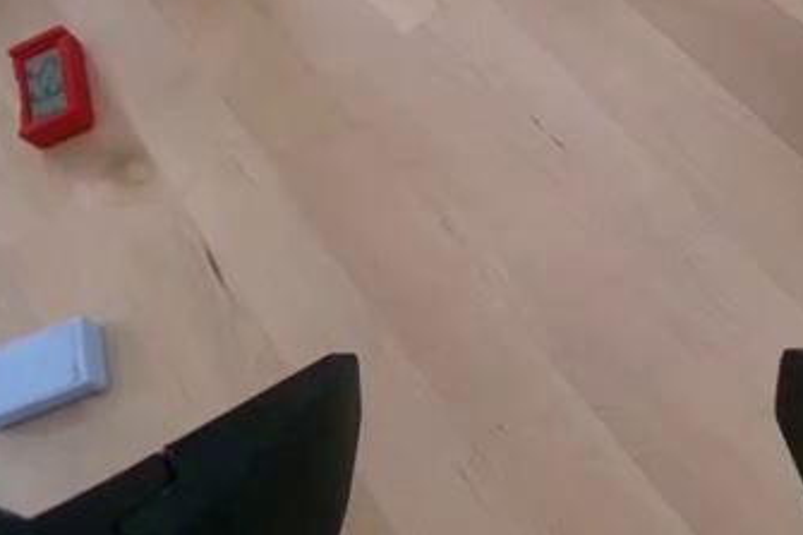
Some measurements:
Width across the red-framed tag, please.

Approximately 4.0 centimetres.

What's the depth to the red-framed tag?

Approximately 43.1 centimetres.

